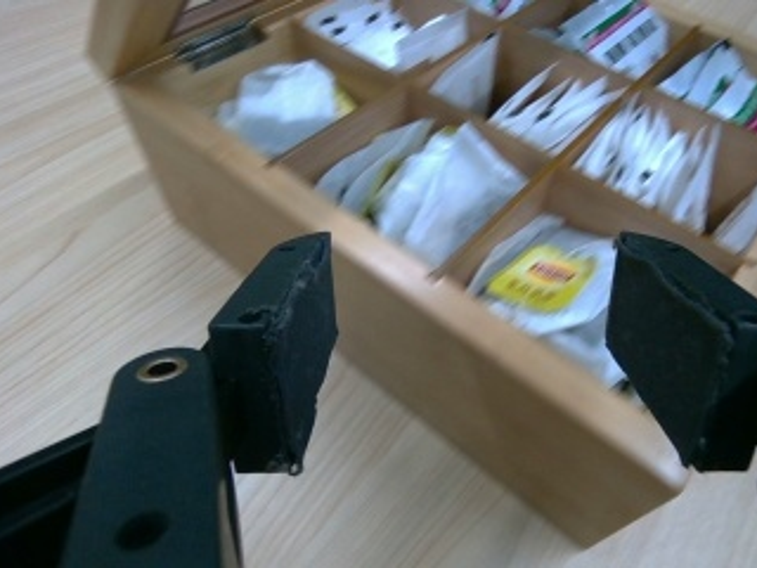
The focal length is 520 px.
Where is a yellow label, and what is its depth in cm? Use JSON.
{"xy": [540, 282], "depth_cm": 16.2}
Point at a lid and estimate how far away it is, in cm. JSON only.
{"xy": [140, 29], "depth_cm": 16.6}
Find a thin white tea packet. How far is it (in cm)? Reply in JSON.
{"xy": [285, 105], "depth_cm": 20.9}
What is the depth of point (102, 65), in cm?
18.2
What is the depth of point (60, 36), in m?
0.338
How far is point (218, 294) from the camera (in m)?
0.224
